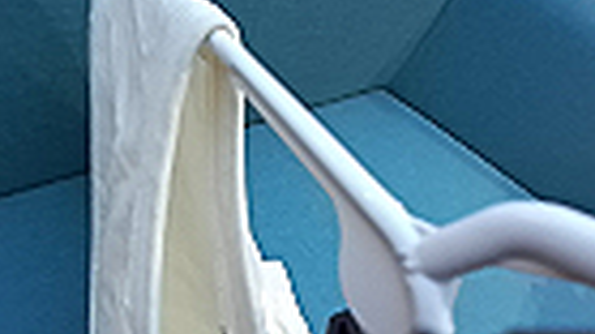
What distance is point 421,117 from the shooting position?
814mm

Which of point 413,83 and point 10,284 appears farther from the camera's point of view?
point 413,83

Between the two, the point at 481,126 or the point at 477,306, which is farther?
the point at 481,126

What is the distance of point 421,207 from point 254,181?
0.989ft

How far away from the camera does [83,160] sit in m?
0.426

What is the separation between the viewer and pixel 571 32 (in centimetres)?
66.1

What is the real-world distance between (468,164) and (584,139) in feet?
0.699

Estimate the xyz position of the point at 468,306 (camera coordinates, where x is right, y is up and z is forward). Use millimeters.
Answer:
(247, -201, 555)

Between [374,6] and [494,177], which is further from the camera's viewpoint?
[494,177]

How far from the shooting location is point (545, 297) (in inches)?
25.03

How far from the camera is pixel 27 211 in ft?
1.283

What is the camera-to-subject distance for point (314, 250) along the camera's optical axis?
490 mm

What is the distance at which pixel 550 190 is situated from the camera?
2.705 ft

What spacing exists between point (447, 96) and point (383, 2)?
0.960ft

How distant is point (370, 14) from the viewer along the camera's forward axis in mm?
571

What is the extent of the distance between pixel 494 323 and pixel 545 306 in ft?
0.466

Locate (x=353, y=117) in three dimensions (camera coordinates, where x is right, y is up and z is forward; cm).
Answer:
(10.2, 9.0, 70.7)
